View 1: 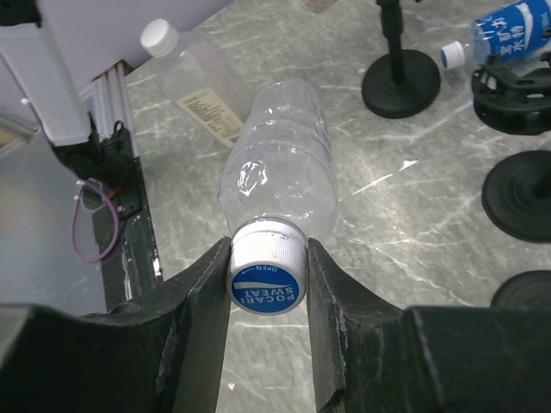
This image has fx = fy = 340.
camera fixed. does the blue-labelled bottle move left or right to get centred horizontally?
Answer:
left
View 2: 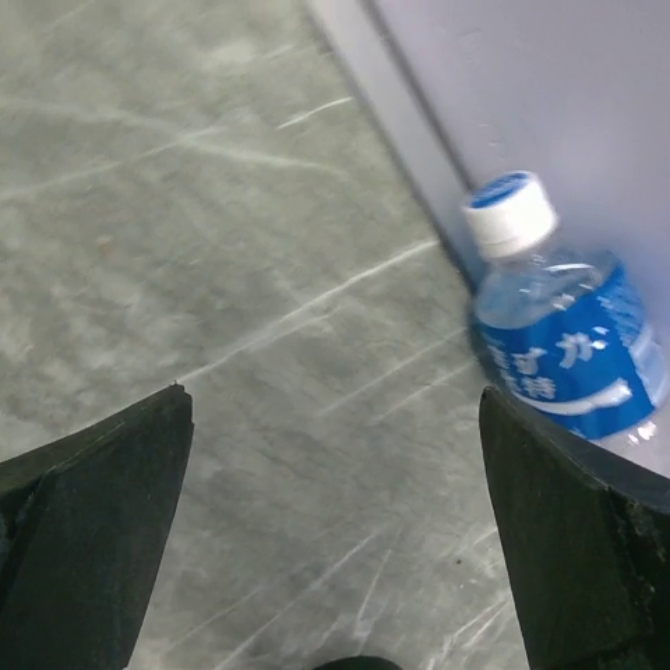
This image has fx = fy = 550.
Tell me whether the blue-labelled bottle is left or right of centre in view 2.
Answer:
right
